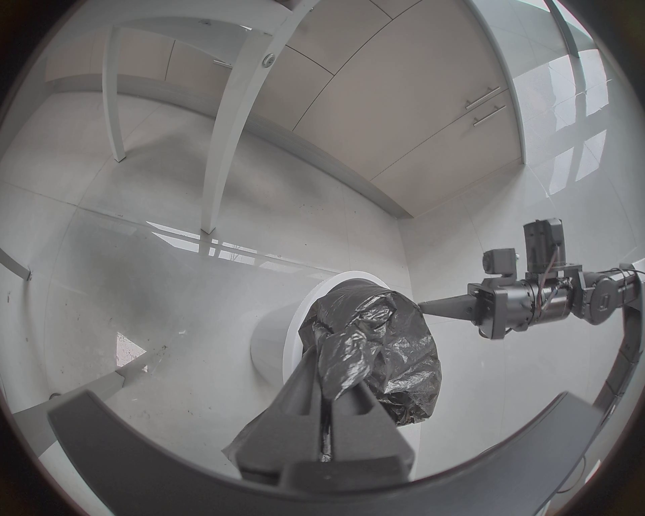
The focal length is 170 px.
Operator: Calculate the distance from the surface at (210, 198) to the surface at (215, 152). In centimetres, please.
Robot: 9.7
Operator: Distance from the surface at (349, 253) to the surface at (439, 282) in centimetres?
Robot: 50.1
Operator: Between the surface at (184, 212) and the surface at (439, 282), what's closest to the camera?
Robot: surface at (184, 212)
